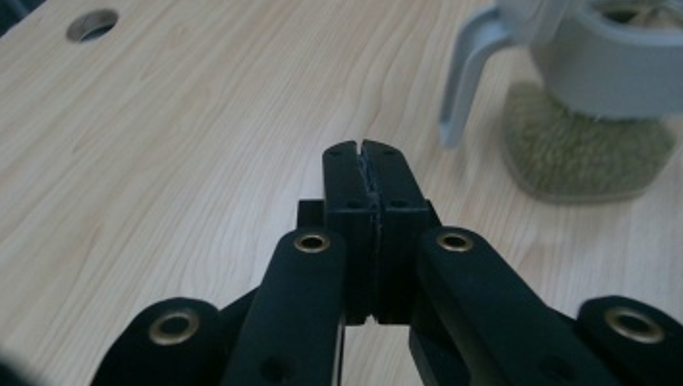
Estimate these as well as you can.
What's the range from the camera to the surface at column 427, row 64? Give it in inches. A rough figure will do.
Answer: It's roughly 12 inches from the lens.
Find which of the surface at column 396, row 64 and the jar at column 618, row 76 lies farther from the camera.
Answer: the surface at column 396, row 64
Estimate depth: the surface at column 411, row 286. Give it in inches. A rough figure will do.
Answer: It's about 3 inches away.
For the surface at column 315, row 53 and the surface at column 498, row 288, how much farther from the camera is the first? Give it in inches. A rough figure will do.
Answer: 10 inches farther.
